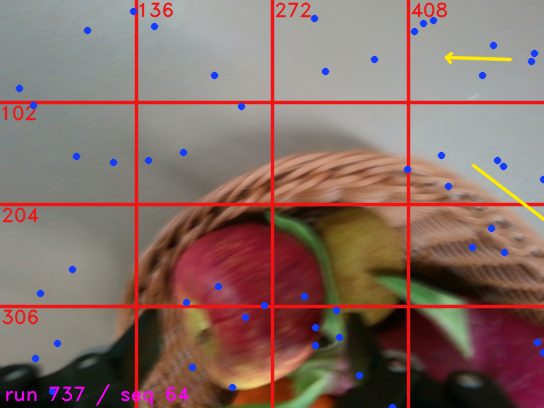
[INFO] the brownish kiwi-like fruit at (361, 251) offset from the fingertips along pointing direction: 1.0 centimetres.
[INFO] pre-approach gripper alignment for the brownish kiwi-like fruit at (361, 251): 5.5 centimetres right / 3.9 centimetres up.
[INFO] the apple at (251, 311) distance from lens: 12.9 centimetres.
